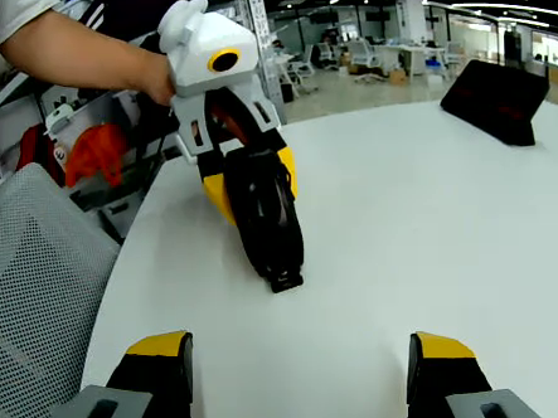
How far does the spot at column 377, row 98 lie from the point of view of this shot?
approx. 296 centimetres
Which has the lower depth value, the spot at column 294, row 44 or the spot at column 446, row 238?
the spot at column 446, row 238
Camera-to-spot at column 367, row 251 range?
approx. 20 centimetres
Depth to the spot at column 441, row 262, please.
approx. 17 centimetres
